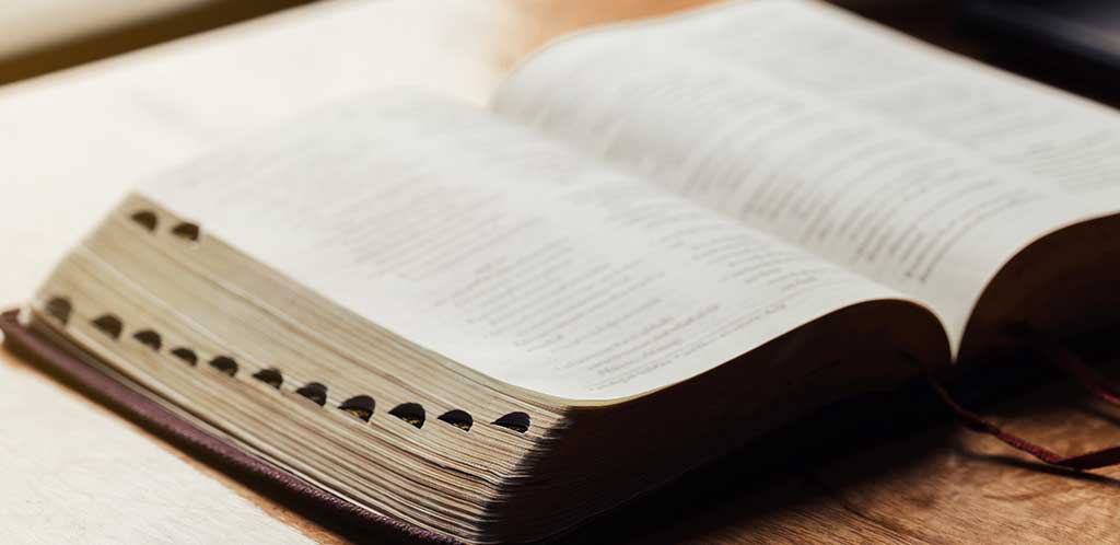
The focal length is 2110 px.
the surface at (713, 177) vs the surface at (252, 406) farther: surface at (713, 177)
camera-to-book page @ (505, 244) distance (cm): 63.3
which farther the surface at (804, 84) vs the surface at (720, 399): surface at (804, 84)
